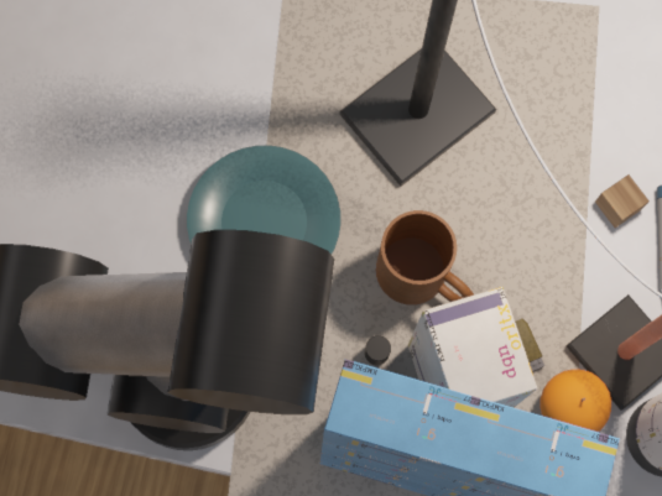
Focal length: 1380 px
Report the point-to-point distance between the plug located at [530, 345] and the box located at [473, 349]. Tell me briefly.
I'd say 0.19 m.
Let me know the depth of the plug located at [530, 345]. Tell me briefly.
Around 1.30 m.
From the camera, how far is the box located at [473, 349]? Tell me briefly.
About 1.13 m from the camera.
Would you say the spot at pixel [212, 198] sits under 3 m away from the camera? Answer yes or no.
yes
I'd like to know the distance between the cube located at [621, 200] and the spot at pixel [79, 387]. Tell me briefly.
They're about 0.55 m apart.
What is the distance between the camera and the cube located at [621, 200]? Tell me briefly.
The depth is 1.31 m.
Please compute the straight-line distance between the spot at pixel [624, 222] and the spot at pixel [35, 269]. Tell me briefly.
It's about 0.58 m.
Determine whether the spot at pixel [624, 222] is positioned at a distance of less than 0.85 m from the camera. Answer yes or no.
no
